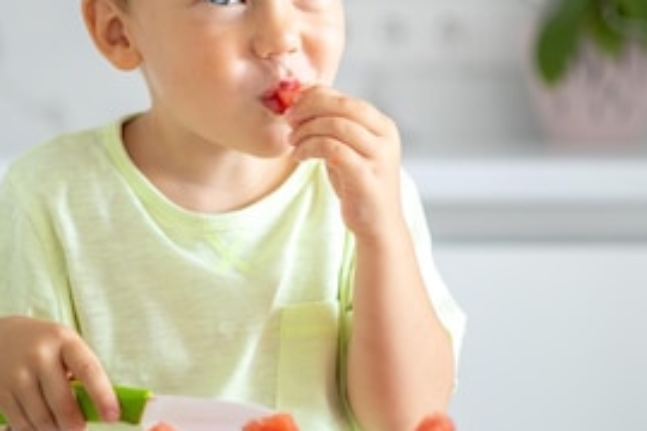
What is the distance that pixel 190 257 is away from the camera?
1501 millimetres

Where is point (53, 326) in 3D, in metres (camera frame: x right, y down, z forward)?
(-0.16, 0.07, 1.15)

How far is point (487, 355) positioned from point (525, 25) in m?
0.72

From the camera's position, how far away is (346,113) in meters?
1.29

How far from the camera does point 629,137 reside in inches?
117

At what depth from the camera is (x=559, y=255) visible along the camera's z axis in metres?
2.56

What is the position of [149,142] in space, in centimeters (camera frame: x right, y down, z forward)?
(-14, -6, 156)

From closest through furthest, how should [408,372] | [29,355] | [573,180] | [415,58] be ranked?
[29,355]
[408,372]
[573,180]
[415,58]

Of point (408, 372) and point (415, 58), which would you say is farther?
point (415, 58)

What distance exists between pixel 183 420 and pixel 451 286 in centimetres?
144

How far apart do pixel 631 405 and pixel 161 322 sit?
1.23m

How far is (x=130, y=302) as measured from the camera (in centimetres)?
151

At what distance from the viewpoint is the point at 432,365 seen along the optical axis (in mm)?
1421

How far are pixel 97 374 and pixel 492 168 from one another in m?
1.49

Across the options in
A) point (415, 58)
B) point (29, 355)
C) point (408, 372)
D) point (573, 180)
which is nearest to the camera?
point (29, 355)

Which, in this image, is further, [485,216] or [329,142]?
[485,216]

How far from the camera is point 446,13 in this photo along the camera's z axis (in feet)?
10.1

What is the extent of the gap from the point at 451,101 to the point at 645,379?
0.66 m

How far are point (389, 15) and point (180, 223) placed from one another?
1594 millimetres

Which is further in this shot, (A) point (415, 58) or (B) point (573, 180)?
(A) point (415, 58)

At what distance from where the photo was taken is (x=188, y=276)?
1.50 metres

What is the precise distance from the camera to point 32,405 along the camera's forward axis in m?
1.15

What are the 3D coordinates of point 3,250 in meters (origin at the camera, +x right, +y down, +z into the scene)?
(-0.25, 0.03, 1.53)
